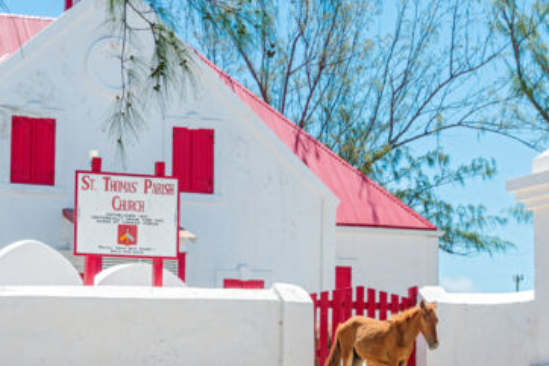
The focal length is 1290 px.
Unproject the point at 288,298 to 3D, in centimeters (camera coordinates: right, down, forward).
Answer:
(15, 118, 1324)

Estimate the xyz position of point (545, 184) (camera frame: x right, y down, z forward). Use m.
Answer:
(2.68, 0.02, 12.71)

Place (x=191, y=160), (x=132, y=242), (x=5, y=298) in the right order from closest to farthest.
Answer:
(x=5, y=298) < (x=132, y=242) < (x=191, y=160)

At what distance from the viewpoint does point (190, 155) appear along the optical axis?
2415 cm

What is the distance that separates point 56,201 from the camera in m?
23.2

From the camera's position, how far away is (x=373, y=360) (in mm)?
12554

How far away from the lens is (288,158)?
2490 cm

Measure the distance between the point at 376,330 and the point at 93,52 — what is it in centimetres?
1228

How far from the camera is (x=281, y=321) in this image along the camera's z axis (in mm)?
13175

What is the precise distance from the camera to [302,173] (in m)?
25.0

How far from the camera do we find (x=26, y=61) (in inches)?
907

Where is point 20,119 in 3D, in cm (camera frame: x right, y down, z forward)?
(-450, -113, 2297)

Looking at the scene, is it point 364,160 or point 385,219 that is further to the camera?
point 364,160

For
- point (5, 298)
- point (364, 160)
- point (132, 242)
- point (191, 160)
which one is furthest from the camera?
point (364, 160)

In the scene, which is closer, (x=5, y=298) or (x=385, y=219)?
(x=5, y=298)

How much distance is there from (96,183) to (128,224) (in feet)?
2.70

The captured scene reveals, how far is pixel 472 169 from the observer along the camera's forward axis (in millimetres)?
32878

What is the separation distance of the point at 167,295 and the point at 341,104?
71.9 ft

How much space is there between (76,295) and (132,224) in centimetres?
774

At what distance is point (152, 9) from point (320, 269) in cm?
1641

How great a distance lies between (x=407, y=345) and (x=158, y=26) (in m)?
4.85

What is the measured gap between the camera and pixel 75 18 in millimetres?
23225

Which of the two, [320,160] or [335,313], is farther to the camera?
[320,160]
